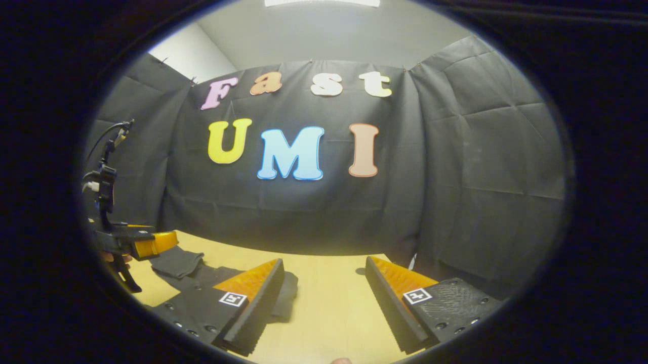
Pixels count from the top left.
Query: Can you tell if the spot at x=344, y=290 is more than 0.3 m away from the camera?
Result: Yes
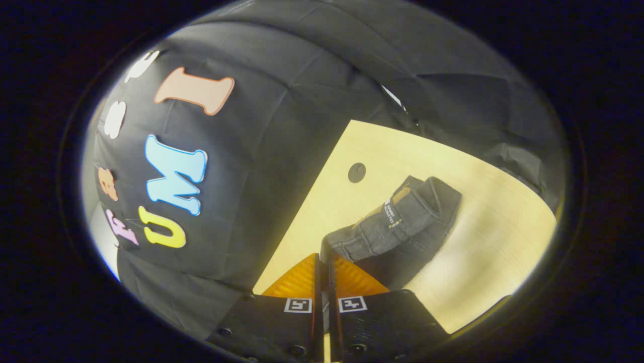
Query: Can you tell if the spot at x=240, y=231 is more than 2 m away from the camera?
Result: No
